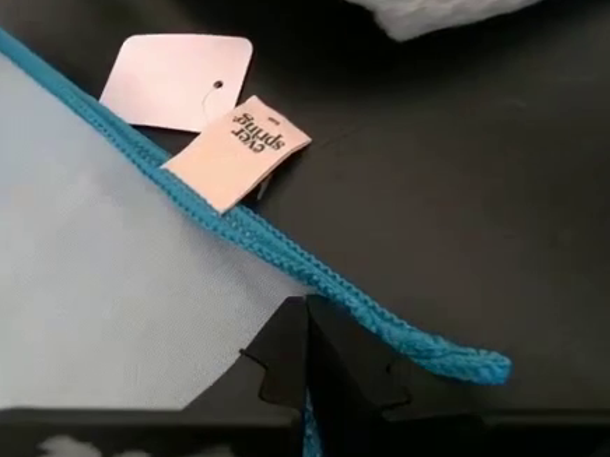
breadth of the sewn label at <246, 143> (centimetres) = 3.2
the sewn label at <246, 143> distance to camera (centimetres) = 12.8
